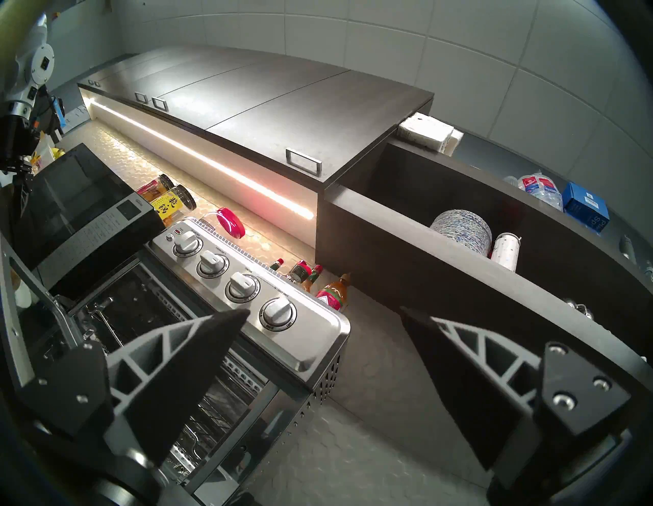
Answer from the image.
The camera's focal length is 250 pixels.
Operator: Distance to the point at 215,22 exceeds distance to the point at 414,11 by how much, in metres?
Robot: 0.87 m
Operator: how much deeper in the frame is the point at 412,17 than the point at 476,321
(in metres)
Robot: 0.76 m
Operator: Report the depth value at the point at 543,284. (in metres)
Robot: 0.77 m
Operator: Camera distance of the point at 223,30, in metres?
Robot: 2.18 m
